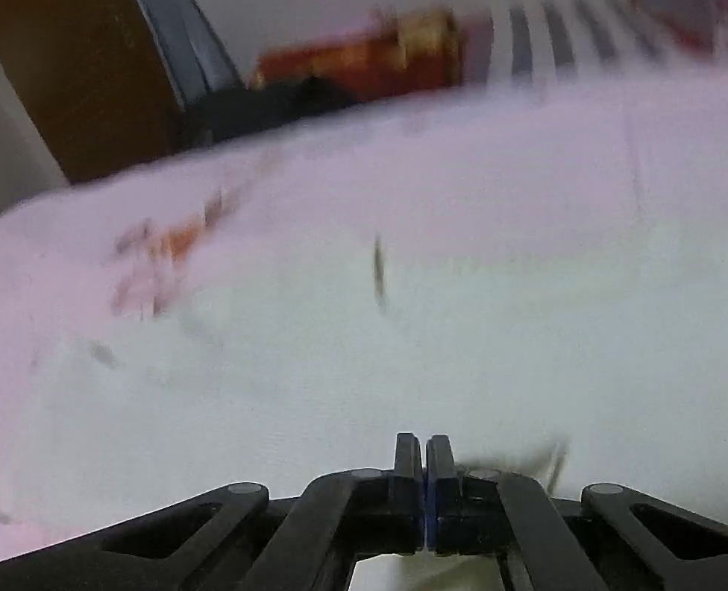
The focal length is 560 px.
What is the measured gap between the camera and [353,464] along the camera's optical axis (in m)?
0.217

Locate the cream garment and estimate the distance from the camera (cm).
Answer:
(496, 335), 24.1 cm

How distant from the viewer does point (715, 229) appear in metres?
0.237

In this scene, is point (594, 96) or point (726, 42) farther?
point (726, 42)

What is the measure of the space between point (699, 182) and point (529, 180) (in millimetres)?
103

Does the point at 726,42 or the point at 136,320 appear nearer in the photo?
the point at 136,320

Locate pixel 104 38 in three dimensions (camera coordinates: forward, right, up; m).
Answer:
(1.848, -1.047, 1.009)

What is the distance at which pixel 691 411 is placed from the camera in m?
0.176

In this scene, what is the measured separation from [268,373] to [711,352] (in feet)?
0.675

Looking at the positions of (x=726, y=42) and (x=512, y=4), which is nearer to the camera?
(x=726, y=42)

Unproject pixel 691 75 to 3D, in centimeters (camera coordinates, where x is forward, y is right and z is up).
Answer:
(35.5, 25.2, 17.7)

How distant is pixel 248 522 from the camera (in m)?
0.083

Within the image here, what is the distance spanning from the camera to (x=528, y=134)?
361 mm

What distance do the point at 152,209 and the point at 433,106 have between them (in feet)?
0.874

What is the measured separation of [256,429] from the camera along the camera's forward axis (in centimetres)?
25.0

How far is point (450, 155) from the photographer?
1.227ft

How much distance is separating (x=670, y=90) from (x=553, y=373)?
0.274 meters

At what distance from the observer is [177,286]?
36.7 centimetres
